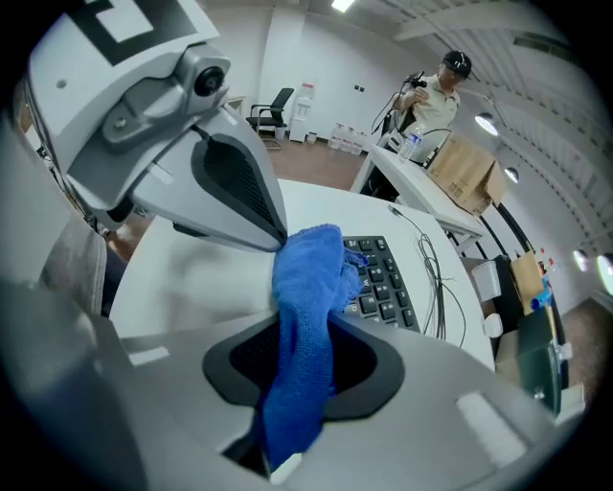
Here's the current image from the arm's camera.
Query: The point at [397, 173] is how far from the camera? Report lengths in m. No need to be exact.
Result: 0.54 metres.
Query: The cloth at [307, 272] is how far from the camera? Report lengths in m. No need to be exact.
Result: 0.10 metres.
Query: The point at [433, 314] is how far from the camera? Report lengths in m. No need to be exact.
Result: 0.15 metres.
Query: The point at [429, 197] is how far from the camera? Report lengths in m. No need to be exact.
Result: 0.44 metres.
